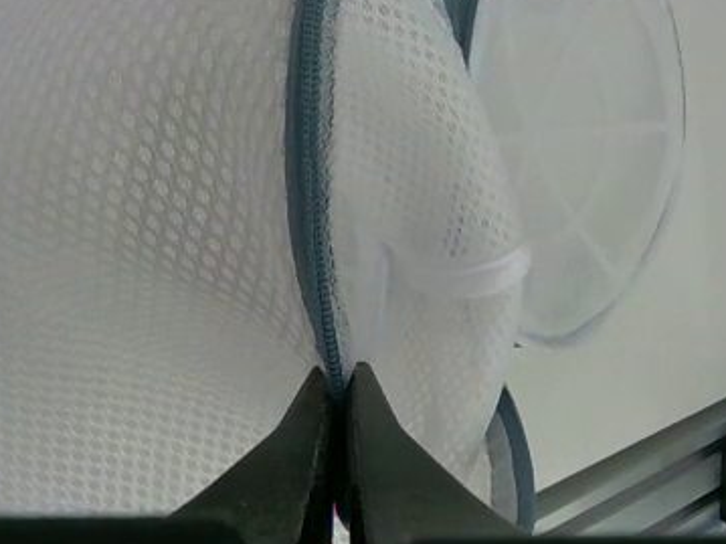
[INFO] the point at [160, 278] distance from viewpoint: 0.151 m.
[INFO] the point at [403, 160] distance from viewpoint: 0.159 m.
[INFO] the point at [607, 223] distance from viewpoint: 0.353 m.
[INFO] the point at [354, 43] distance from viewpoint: 0.144 m.
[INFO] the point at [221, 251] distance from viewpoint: 0.144 m.
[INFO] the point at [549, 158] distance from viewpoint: 0.327 m.
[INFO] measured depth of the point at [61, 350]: 0.162 m.
